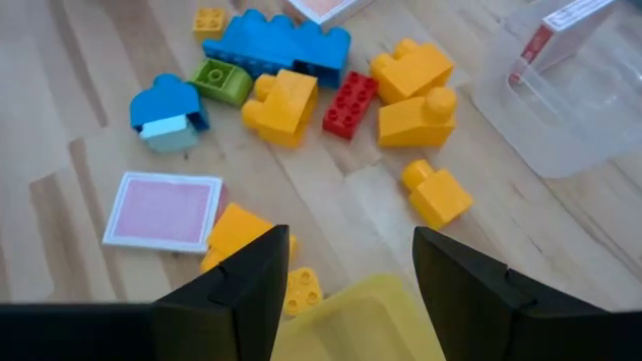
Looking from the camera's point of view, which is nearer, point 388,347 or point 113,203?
point 388,347

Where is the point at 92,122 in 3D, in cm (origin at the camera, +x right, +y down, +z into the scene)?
(-23.6, -6.0, 33.9)

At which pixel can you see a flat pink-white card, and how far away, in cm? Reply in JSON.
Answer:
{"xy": [164, 211], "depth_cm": 28.2}

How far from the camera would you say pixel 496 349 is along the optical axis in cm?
6.4

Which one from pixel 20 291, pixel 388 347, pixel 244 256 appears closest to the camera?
pixel 244 256

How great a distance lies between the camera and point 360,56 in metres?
0.362

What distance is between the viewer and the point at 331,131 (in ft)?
1.066

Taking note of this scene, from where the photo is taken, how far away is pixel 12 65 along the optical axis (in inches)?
14.54

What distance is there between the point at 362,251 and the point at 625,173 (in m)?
0.257

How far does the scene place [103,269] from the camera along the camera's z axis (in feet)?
0.927

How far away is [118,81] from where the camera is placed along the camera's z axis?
358mm

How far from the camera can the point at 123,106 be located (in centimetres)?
34.5

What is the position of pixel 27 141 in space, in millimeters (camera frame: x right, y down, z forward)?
(-296, -39, 332)

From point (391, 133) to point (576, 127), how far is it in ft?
0.460

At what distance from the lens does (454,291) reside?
0.079m

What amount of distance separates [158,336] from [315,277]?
0.224 metres

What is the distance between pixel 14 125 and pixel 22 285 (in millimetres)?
170

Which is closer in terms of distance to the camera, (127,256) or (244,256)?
(244,256)
